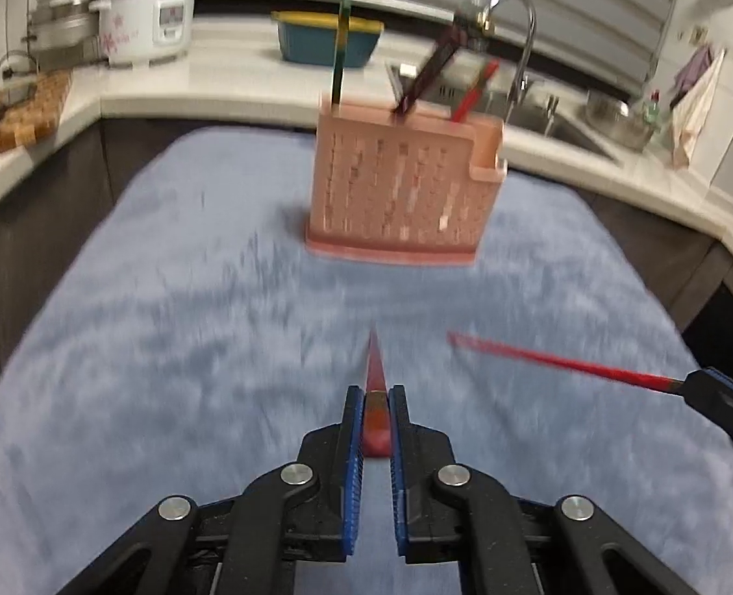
Q: Camera-to-pink perforated utensil basket range (cm)?
A: Roughly 35.5 cm
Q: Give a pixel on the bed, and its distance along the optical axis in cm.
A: The camera can't see the bed from here.
Q: Give a pixel on a blue tub, and its distance along the optical axis in cm.
A: (325,36), 74.2 cm
Q: Between the spot at (558,269) and the spot at (421,254), how far is it (cm)?
A: Roughly 17.2 cm
Q: Measure the spot at (652,462) to the blue-grey mat at (179,339), straight line. [cm]
A: Roughly 40.3 cm
Q: For this image, is the spot at (581,305) less than 26 cm away from the camera?
A: No
